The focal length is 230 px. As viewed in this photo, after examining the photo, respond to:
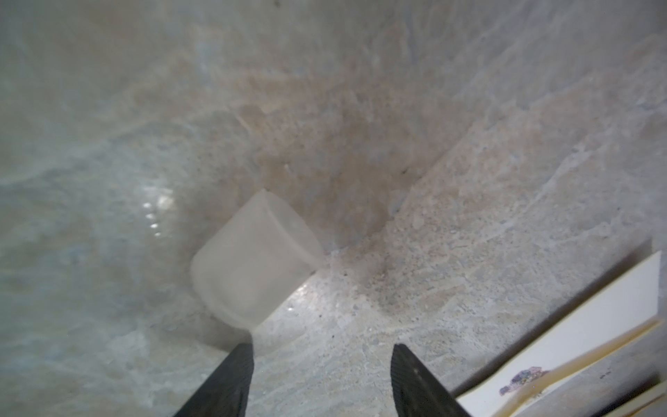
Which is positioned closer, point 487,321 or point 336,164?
point 336,164

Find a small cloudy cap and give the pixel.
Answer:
(253, 263)

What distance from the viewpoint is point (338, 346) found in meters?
0.11

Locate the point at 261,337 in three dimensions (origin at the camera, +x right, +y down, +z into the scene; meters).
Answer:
(-0.025, 0.045, 0.097)

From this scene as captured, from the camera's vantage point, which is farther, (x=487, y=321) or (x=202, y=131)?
(x=487, y=321)

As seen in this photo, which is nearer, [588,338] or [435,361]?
[435,361]

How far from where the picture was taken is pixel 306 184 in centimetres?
7.3

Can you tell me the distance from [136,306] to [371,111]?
9.5 centimetres

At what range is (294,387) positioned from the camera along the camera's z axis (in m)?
0.12

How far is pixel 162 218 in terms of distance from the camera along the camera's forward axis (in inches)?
2.65

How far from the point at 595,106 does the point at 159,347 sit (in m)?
0.18

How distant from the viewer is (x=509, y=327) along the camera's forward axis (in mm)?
140

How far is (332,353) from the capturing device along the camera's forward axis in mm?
113

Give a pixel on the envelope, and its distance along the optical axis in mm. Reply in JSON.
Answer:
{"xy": [577, 325], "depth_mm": 156}

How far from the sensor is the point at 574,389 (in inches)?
8.55

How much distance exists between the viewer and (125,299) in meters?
0.08

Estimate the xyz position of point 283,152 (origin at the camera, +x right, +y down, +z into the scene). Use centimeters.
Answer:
(-1.1, -1.8, 6.7)

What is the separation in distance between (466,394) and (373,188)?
17.8 centimetres

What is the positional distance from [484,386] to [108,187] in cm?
23.7
